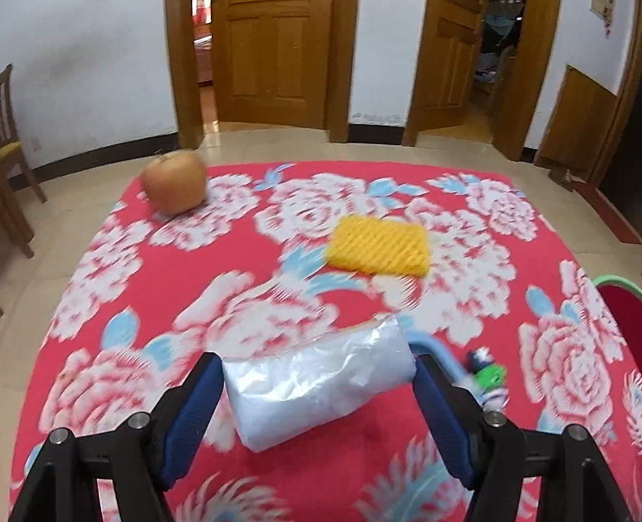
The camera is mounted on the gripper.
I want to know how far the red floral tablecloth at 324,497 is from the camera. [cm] 12.8 centimeters
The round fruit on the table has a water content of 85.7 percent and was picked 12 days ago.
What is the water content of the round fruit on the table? 85.7 percent
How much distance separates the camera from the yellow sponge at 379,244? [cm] 24.8 centimeters
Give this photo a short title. Gripper Over a Floral Tablecloth
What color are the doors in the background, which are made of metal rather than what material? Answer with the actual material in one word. Wood
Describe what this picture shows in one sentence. A black two-jawed gripper holds a shiny white package above a round table with a floral cloth, where a round fruit, a sponge and a small toy also sit, with wooden doors in the background.
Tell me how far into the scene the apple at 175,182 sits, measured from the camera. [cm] 26.4 centimeters
